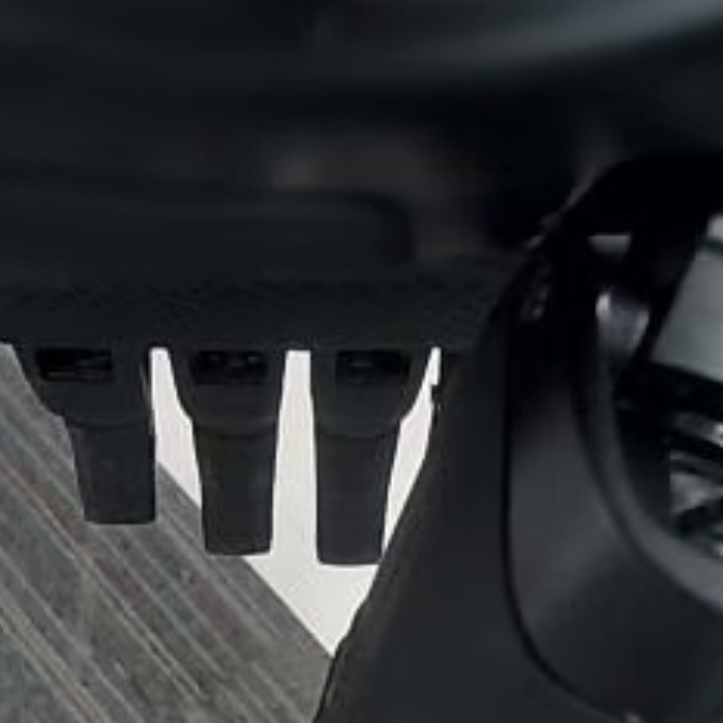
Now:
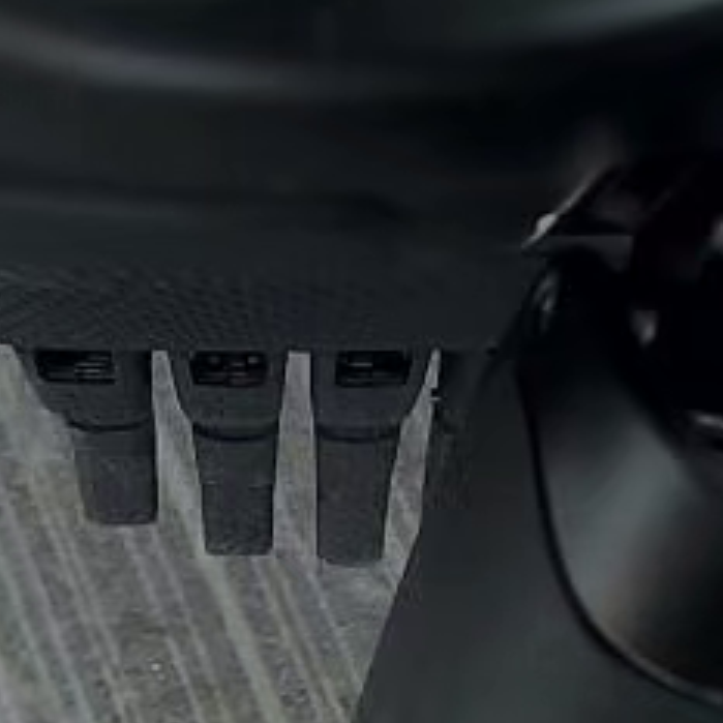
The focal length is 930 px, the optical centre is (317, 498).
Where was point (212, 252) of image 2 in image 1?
on the gripper
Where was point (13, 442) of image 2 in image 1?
out of view
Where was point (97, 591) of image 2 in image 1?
out of view
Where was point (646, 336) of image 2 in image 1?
on the gripper
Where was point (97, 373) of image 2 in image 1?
on the gripper
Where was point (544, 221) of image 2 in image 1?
on the gripper
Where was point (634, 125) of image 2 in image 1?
on the gripper
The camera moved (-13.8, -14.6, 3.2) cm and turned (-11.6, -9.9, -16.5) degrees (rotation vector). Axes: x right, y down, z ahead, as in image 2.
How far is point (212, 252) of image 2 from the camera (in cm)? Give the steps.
Same point in image 1: it moves with the camera, so can't triangulate
Depth ≈ 6.1 cm
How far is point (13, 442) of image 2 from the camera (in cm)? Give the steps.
Same point in image 1: out of view, so can't triangulate
Depth ≈ 59.0 cm
